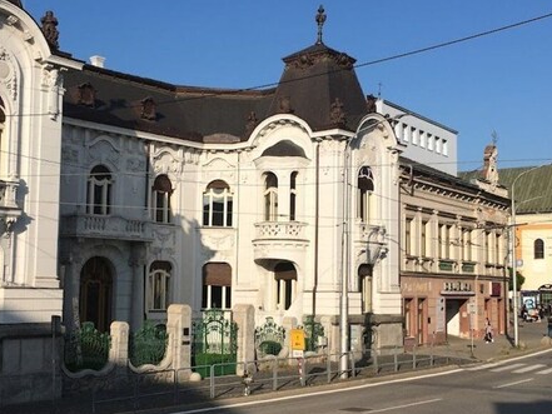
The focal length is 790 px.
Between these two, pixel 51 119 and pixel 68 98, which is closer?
pixel 51 119

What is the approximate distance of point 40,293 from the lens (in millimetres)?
23245

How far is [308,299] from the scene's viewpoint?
109 ft

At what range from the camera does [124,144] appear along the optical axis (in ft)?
104

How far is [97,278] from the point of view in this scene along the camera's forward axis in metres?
30.4

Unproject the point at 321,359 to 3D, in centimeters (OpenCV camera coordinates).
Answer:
(175, 594, 3064)

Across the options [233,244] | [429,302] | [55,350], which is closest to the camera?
[55,350]

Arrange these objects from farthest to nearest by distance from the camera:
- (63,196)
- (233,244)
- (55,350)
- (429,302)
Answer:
(429,302) → (233,244) → (63,196) → (55,350)

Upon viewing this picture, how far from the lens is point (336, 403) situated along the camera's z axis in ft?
73.8

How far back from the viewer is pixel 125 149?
31.8 meters

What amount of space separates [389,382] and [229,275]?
374 inches

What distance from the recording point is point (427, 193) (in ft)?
140

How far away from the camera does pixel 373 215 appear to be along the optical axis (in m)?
36.4

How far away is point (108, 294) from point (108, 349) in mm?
5052

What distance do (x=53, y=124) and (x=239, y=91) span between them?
48.0 feet

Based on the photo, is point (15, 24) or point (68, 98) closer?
point (15, 24)

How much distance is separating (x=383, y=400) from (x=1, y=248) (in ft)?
39.3

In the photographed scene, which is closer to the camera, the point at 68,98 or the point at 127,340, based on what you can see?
the point at 127,340

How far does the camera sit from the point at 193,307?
3377 cm

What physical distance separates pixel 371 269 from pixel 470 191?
46.4 feet

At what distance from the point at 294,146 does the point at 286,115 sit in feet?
4.62

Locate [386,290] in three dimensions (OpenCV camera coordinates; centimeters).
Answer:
(508, 388, 3662)

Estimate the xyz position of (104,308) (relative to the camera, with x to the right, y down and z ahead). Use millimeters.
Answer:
(-6736, 3983, 30706)
